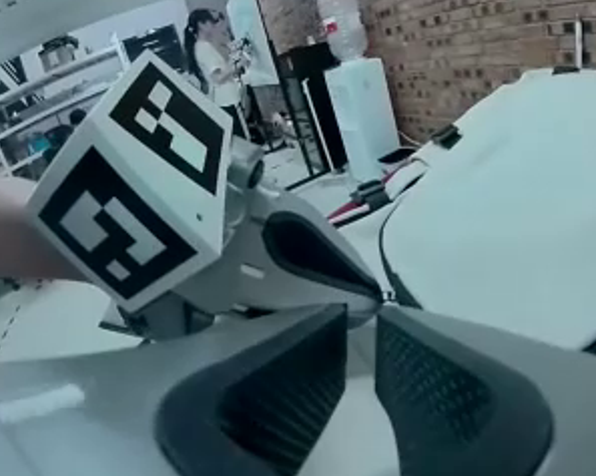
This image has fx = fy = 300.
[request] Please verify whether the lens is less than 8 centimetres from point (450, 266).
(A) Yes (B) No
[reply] B
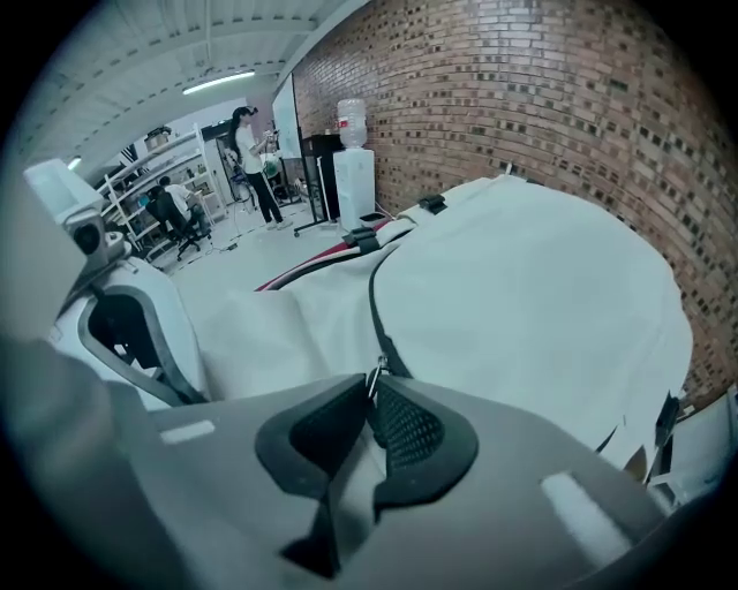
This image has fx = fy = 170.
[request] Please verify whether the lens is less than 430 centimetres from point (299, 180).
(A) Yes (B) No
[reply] A
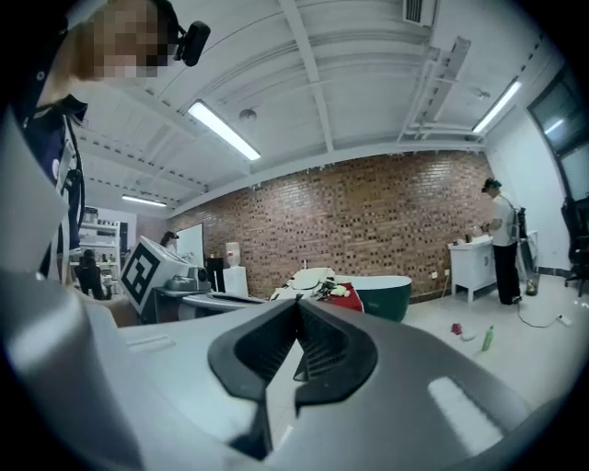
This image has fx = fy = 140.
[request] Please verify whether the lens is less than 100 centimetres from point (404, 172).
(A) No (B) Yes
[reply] A
